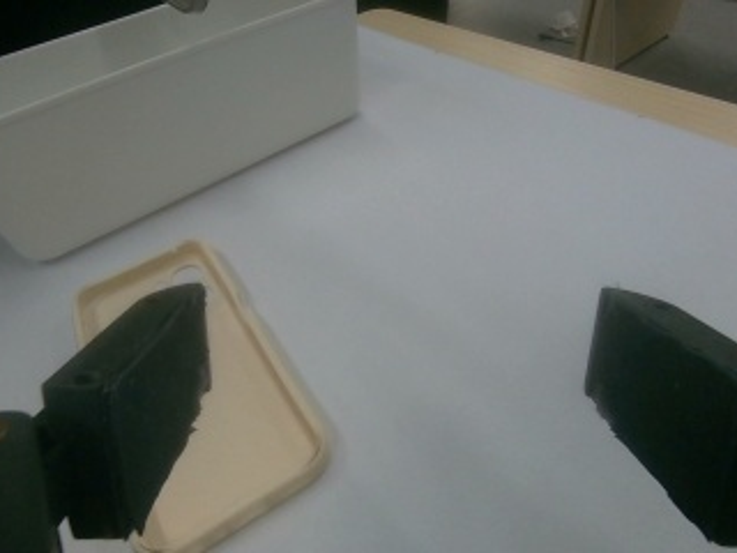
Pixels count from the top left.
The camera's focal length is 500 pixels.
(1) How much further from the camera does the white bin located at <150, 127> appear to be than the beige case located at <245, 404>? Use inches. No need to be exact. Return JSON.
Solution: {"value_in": 3}
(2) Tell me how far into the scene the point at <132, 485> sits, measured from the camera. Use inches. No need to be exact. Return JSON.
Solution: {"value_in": 3}
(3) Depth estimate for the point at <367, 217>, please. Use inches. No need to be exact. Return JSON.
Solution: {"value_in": 12}
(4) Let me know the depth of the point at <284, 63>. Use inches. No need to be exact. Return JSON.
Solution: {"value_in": 13}
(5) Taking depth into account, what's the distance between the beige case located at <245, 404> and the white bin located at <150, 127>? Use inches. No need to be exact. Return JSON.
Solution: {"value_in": 7}
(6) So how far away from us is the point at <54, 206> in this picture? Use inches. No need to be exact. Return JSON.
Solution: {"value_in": 11}
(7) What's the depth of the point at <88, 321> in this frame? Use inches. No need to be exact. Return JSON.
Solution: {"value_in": 11}
